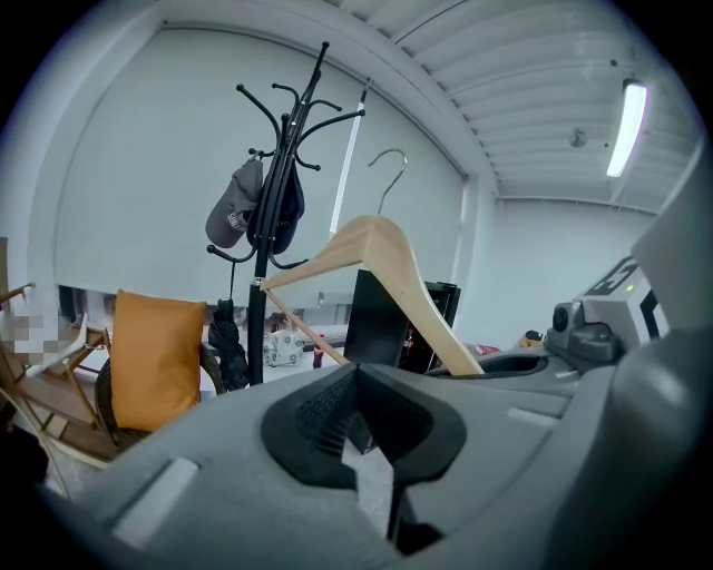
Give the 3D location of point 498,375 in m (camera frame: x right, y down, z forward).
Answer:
(0.089, 0.059, 0.080)

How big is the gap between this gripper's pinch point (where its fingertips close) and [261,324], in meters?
0.44

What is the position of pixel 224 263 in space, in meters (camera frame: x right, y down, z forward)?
(-0.662, -0.098, 0.705)

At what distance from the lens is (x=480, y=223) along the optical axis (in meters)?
1.98

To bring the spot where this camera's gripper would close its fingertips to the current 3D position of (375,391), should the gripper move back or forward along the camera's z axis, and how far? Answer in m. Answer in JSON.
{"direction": "back", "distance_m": 0.027}

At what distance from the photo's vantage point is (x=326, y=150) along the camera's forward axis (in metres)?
0.88

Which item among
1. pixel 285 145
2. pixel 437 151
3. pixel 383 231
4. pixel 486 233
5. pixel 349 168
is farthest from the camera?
pixel 486 233

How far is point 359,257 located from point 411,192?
1.54 meters

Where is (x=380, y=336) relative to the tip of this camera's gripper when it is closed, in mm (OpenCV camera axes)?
(96, 195, 639)

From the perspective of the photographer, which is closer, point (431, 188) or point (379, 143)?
point (379, 143)

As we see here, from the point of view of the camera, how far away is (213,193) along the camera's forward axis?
0.61m

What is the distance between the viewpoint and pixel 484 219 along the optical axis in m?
2.06

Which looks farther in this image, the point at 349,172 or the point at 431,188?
the point at 431,188

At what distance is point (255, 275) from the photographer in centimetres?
41.8

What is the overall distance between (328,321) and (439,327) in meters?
1.67

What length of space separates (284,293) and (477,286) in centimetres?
258.8

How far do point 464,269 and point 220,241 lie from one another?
2400mm

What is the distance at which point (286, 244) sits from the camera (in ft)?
1.46

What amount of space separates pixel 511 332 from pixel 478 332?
22.84 inches

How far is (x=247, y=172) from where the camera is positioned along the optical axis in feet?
1.21

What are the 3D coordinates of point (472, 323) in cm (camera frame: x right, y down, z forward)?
(191.1, 67.5, 244.2)

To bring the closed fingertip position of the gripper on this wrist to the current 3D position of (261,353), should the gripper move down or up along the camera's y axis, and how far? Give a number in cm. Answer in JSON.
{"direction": "down", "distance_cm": 16.4}

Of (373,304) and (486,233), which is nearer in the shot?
(373,304)

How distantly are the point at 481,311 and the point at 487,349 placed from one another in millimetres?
1379

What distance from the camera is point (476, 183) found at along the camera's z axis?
1.86m

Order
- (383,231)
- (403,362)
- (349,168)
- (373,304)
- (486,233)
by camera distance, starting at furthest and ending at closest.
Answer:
(486,233) → (349,168) → (403,362) → (373,304) → (383,231)

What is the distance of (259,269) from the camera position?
1.368 ft
